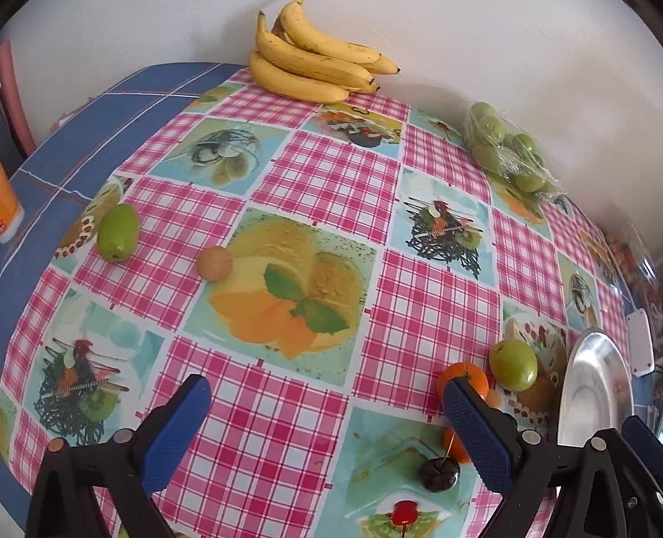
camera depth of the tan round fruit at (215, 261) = 178 millimeters
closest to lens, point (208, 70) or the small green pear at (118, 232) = the small green pear at (118, 232)
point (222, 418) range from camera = 146 millimeters
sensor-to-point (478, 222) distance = 286 millimeters
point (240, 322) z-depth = 181 millimeters
